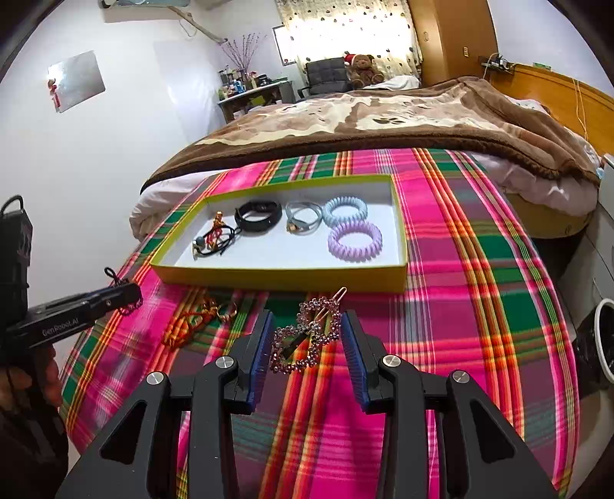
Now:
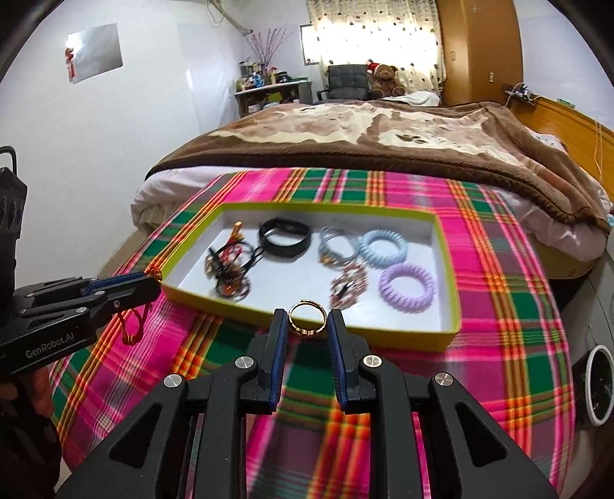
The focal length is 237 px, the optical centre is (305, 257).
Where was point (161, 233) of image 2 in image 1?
[155, 233]
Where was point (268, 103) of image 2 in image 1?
[252, 107]
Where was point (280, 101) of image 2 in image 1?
[264, 103]
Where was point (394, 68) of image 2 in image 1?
[370, 57]
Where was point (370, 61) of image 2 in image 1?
[347, 53]
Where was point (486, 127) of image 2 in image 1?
[465, 101]
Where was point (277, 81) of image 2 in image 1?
[258, 84]
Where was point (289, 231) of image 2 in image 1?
[262, 211]
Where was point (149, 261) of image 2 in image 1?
[146, 257]
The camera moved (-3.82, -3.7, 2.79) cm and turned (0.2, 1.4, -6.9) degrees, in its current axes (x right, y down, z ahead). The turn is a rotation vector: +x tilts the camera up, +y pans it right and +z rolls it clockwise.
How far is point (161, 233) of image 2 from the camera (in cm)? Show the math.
Match in image 1: (155, 233)
Lens distortion: too large to triangulate
Estimated depth ≈ 33.2 cm
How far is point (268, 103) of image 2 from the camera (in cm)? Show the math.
Match in image 1: (252, 107)
Lens distortion: too large to triangulate
Estimated depth ≈ 215.6 cm
